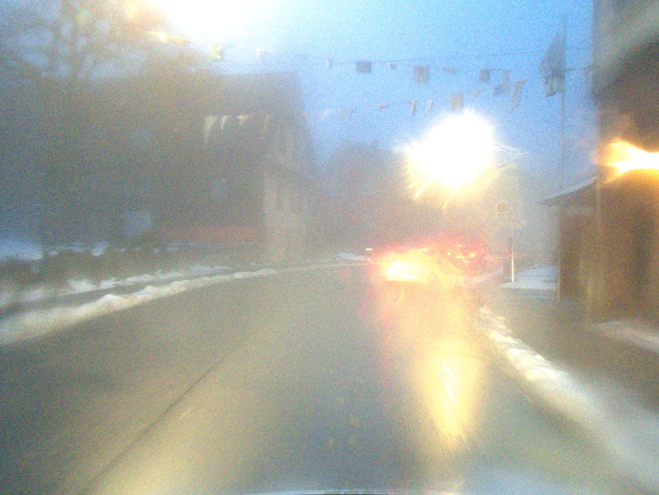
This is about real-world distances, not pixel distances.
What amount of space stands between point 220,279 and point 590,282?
34.4 ft

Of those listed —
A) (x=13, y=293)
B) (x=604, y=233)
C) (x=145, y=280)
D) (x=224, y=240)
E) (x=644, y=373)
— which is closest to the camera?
(x=644, y=373)

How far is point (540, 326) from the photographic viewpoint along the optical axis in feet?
39.7

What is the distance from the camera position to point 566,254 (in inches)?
695

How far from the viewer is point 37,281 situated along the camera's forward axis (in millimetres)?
14378

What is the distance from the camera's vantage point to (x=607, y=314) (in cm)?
1240

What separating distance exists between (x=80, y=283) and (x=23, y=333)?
258 inches

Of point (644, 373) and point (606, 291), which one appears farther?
point (606, 291)

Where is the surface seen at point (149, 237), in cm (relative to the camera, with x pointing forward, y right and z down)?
(2241, -602, -32)

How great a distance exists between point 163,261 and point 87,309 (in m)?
9.27

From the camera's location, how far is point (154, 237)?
22.5 meters

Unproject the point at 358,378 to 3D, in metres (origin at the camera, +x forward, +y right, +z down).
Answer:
(7.45, 0.33, 1.40)

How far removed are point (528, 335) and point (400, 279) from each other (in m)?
11.3

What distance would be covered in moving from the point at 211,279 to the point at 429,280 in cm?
720

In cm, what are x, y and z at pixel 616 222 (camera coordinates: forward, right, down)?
(1383, 602, -49)

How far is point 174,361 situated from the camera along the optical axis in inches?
317

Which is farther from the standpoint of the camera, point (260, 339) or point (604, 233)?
point (604, 233)

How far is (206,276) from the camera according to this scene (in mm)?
19708

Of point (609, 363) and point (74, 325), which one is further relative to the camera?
point (74, 325)

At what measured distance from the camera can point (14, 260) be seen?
13.8 meters

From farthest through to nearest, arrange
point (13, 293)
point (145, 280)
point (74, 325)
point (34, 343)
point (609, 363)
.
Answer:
point (145, 280)
point (13, 293)
point (74, 325)
point (34, 343)
point (609, 363)

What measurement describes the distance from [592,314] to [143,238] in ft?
49.4

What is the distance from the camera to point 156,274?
20.0 metres
